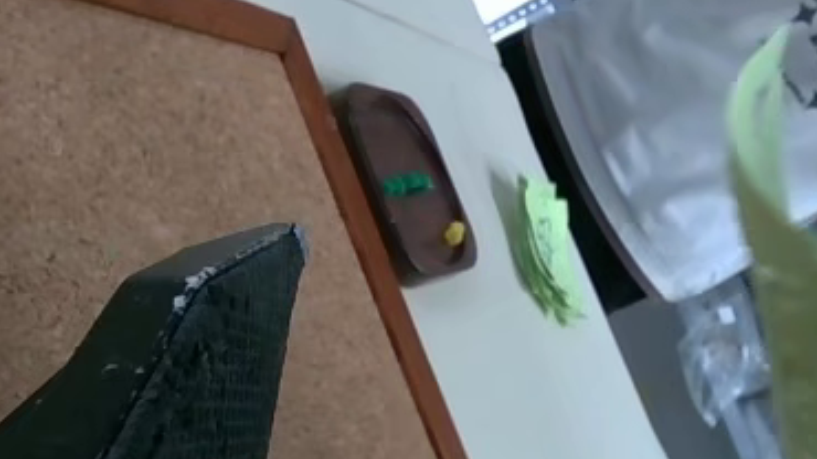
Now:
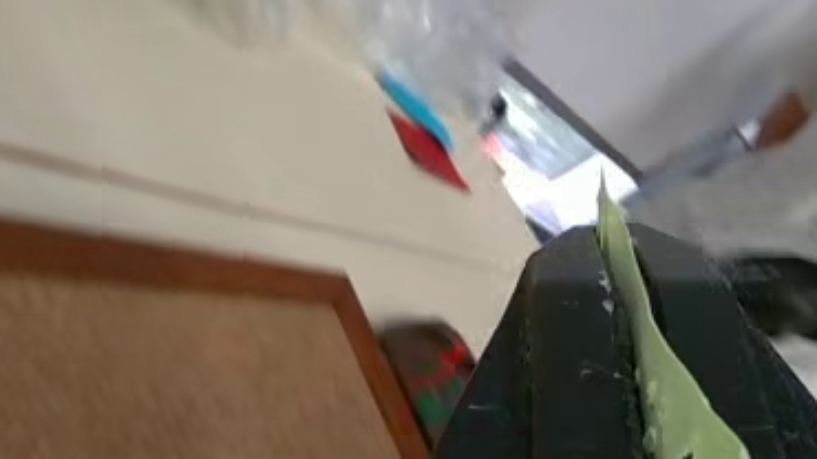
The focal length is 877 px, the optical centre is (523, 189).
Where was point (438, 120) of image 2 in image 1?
out of view
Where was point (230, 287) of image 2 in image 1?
[158, 13]
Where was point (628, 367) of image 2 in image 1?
on the gripper
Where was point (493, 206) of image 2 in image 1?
out of view
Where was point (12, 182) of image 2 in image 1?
out of view
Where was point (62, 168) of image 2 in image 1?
out of view
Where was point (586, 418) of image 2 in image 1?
on the gripper
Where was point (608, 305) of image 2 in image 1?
on the gripper
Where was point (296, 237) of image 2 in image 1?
out of view
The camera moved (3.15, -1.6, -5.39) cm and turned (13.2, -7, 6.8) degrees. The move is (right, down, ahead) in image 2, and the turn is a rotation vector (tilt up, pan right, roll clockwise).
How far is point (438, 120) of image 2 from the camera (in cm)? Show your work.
Match in image 1: out of view, so can't triangulate
Estimated depth ≈ 64.9 cm
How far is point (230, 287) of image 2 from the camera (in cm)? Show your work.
Match in image 1: (158, 13)
Lens distortion: small
With the camera's turn undone = (158, 13) rotated by (-13.2, 7, -6.8) degrees = (277, 256)
Shift in x = 277 − 230 = 47 px
Pixels from centre = 277 − 523 = -246 px
Depth = (focal length × move right − pixels from centre × move ahead) ÷ shift = (877 × 3.15 − (-246) × (-5.39)) ÷ 47 = (2762.55 − 1325.94) ÷ 47 = 1436.61 ÷ 47 = 30.6 cm
